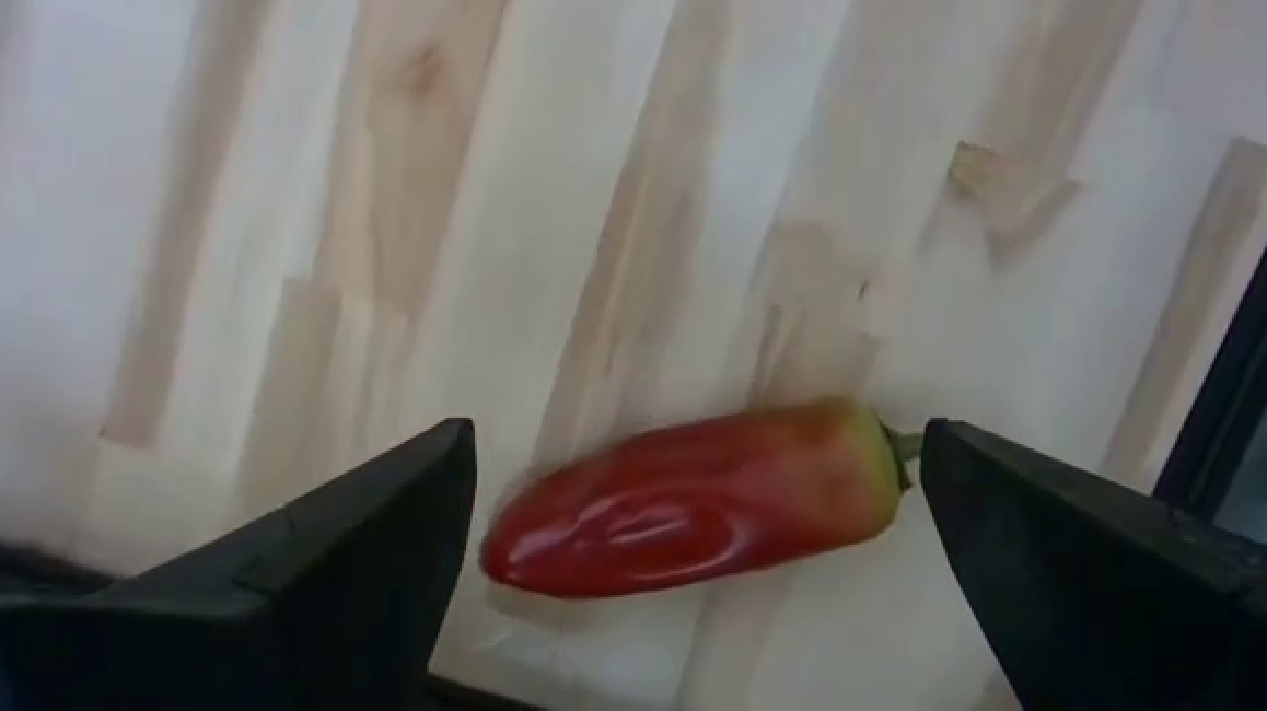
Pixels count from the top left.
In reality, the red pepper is 4cm wide.
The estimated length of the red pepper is 12cm.
